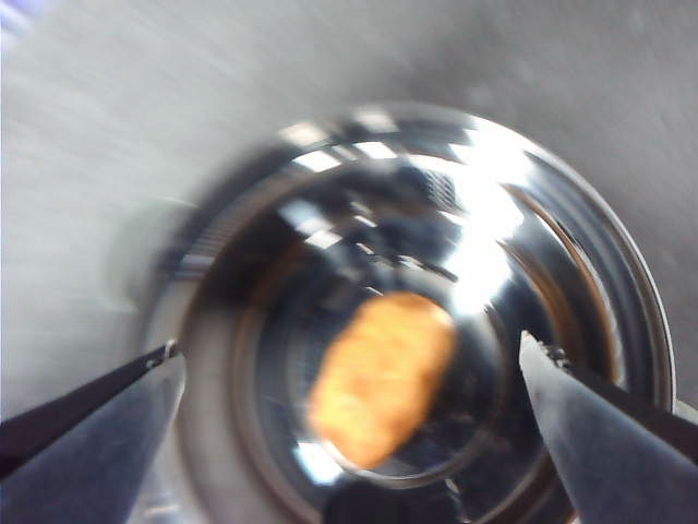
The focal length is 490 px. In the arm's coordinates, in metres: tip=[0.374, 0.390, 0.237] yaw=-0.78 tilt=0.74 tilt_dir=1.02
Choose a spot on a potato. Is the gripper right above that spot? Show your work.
Potato: at (382, 377)
Going straight down, the gripper lands at: (400, 391)
Offset right in the picture ≈ -0.008 m
Offset up in the picture ≈ 0.007 m
Picture right, in the arm's axes = (cos(yaw), sin(yaw)) = (cos(-0.78), sin(-0.78)) = (0.711, -0.703)
Picture up, in the arm's axes = (-sin(yaw), cos(yaw)) = (0.703, 0.711)
Move = offset right × picture right + offset up × picture up = -0.008 × (0.711, -0.703) + 0.007 × (0.703, 0.711) = (-0.001, 0.011) m
Goal = tip + move = (0.374, 0.390) + (-0.001, 0.011) = (0.373, 0.401) m
Distance to move = √((-0.001)² + 0.011²) = 0.011 m
Lined up (within 0.02 m)? 0.011 < 0.02, so yes
